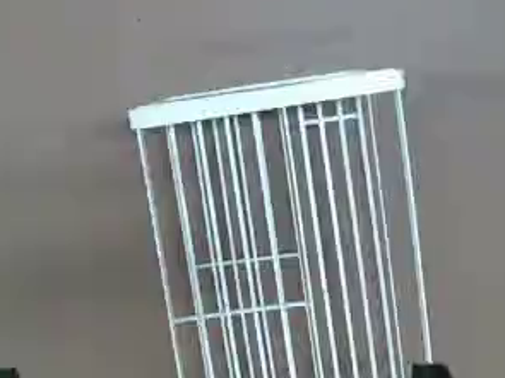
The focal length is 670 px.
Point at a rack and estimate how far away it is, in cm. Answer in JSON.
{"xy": [281, 305], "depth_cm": 53.2}
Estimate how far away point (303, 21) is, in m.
0.592
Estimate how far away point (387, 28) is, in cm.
59.3
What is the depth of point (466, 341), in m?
0.623
